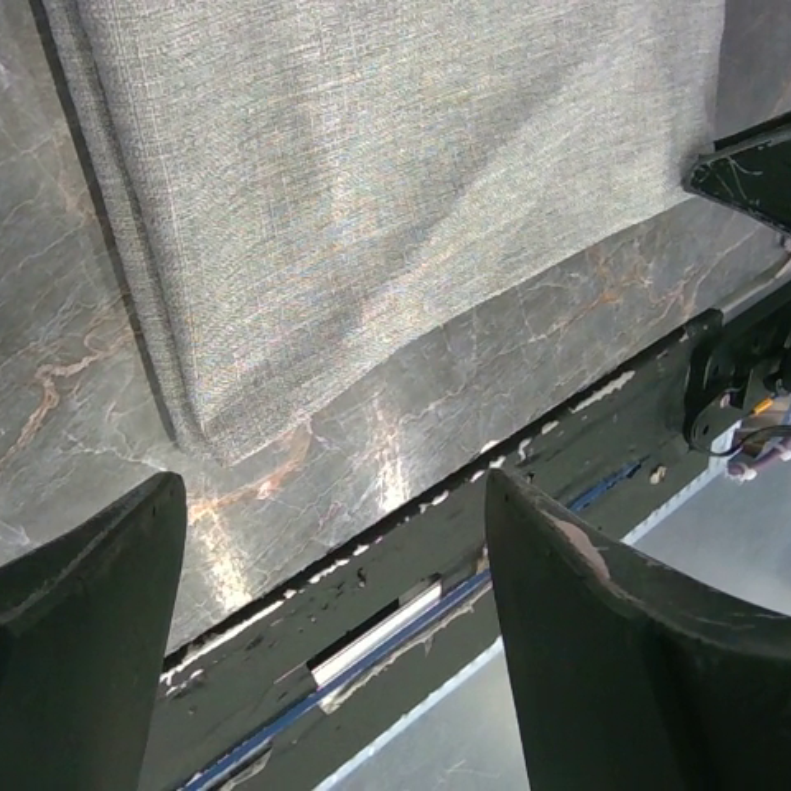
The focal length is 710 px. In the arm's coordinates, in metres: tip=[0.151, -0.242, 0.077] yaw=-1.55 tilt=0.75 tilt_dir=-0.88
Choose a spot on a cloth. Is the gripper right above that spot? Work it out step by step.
Cloth: pixel (366, 155)
Going straight down, the gripper lands at: (188, 380)
Gap right in the image ≈ 0.062 m
Gap up in the image ≈ 0.056 m
Image right, in the arm's axes = (cos(yaw), sin(yaw)) = (cos(-1.55), sin(-1.55)) = (0.021, -1.000)
Image up, in the arm's axes = (-sin(yaw), cos(yaw)) = (1.000, 0.021)
Move = gap right × image right + gap up × image up = 0.062 × (0.021, -1.000) + 0.056 × (1.000, 0.021) = (0.057, -0.061) m
Goal = tip + move = (0.151, -0.242) + (0.057, -0.061) = (0.208, -0.303) m
Distance to move = √(0.057² + (-0.061)²) = 0.083 m
Lined up (within 0.02 m)? 0.083 ≥ 0.02, so no
